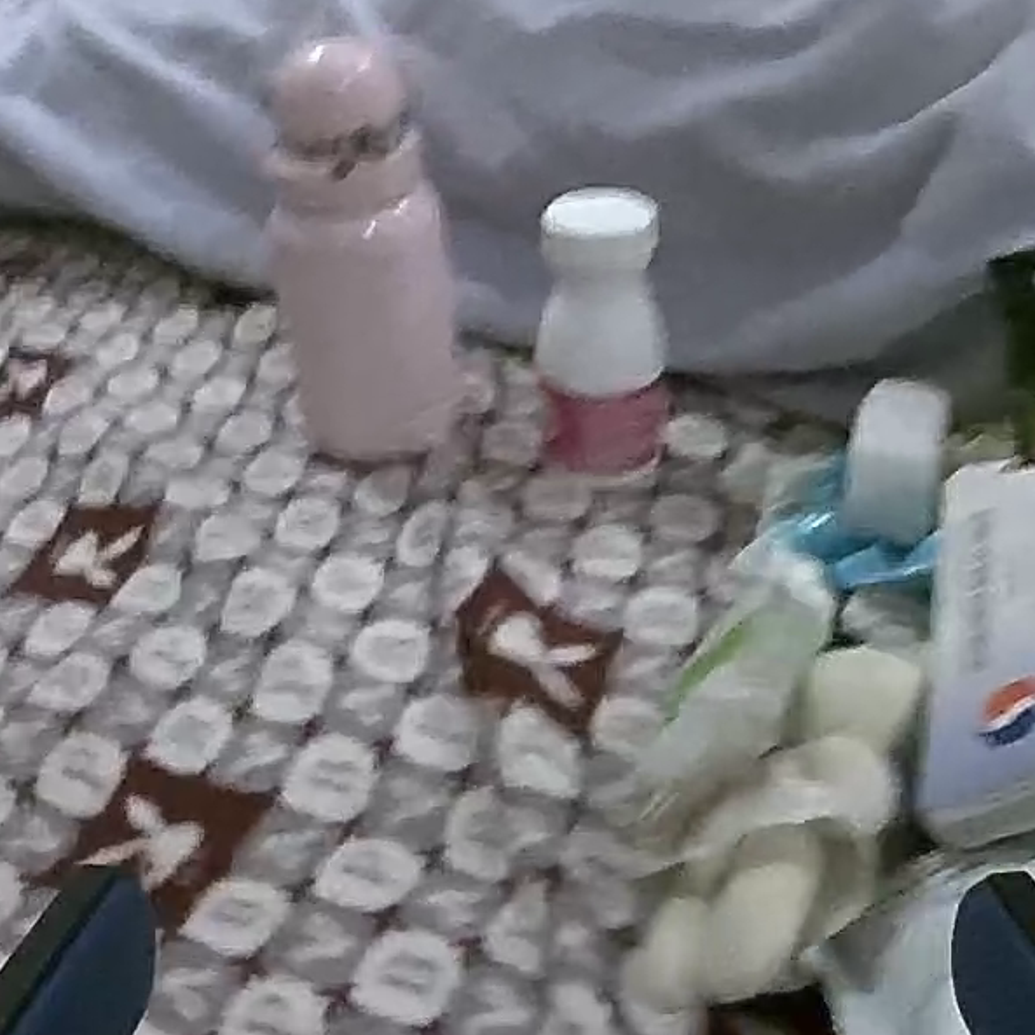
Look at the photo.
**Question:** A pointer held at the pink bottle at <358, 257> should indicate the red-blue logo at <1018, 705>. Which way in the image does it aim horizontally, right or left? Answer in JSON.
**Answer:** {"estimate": "right"}

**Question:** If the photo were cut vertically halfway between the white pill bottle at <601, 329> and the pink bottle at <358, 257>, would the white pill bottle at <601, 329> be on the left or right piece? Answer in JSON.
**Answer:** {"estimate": "right"}

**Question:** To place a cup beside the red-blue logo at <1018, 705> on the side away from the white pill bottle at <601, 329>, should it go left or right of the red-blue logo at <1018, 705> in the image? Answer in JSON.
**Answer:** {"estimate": "right"}

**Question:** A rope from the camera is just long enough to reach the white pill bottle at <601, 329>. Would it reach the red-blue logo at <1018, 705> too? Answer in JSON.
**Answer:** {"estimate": "yes"}

